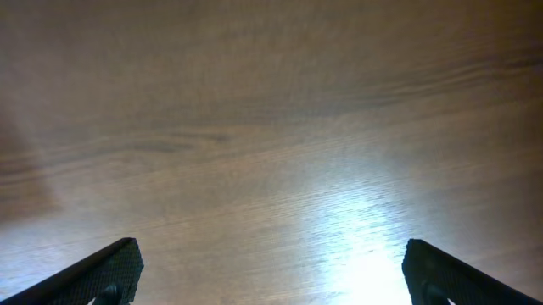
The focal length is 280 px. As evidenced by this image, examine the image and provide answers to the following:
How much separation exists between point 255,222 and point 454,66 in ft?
0.790

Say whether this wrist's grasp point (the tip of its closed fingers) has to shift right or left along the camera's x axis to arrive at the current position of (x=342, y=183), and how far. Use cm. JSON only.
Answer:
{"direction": "right", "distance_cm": 7.3}

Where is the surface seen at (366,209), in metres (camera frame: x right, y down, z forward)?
(0.100, 0.060, 0.282)

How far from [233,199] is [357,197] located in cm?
12.5

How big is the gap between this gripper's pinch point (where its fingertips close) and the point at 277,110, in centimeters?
17.6

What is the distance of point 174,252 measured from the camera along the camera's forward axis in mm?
283

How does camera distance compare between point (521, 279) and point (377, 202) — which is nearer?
point (377, 202)

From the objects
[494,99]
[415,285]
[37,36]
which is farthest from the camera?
[494,99]

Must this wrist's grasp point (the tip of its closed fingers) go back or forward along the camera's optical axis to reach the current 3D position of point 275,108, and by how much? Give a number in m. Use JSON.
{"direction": "forward", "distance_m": 0.159}

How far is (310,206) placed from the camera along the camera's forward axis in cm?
27.8

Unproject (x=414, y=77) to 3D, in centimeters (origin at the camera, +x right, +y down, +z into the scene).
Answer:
(13.5, -6.9, 25.4)

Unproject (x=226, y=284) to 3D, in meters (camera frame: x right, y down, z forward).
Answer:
(-0.045, 0.143, 0.294)

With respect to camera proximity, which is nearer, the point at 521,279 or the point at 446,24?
the point at 446,24

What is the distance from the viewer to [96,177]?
262 millimetres

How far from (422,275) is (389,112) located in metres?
0.204

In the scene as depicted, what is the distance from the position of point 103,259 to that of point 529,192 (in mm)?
382

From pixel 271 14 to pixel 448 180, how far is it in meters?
0.238

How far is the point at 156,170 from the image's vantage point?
26.3cm

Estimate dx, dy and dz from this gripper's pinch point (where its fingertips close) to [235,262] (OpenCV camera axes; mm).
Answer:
(-35, 82, 194)

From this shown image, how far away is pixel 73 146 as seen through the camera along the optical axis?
25.4cm

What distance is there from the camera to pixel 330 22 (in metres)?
0.240

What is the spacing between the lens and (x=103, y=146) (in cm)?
25.5

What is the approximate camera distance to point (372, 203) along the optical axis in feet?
0.920

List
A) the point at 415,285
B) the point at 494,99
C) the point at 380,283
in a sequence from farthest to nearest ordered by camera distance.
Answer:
the point at 380,283, the point at 494,99, the point at 415,285

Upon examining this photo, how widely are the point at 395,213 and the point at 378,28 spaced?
18.2 cm

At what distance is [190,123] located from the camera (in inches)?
9.99

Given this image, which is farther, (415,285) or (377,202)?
(377,202)
